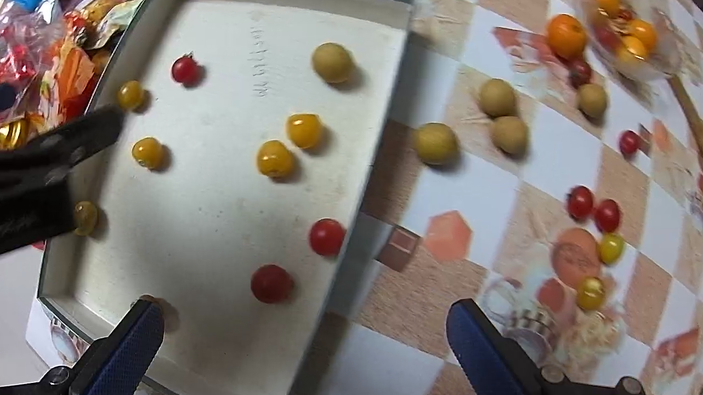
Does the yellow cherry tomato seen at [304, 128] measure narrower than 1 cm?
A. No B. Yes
A. No
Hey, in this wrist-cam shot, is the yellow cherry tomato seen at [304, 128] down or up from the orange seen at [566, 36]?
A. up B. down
B. down
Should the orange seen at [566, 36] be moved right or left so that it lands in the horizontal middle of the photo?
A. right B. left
B. left
